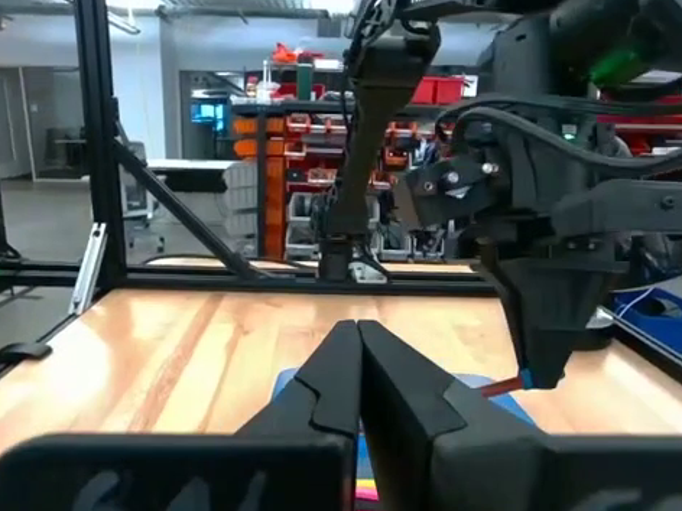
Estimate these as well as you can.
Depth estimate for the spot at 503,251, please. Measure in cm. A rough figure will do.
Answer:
26 cm.
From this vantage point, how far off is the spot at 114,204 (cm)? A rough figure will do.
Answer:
68 cm.
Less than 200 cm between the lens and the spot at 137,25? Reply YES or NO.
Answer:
NO.
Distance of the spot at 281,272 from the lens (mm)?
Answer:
769 mm.
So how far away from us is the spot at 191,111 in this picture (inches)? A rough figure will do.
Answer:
173 in.
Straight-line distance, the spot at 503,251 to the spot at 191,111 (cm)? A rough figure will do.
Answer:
463 cm.
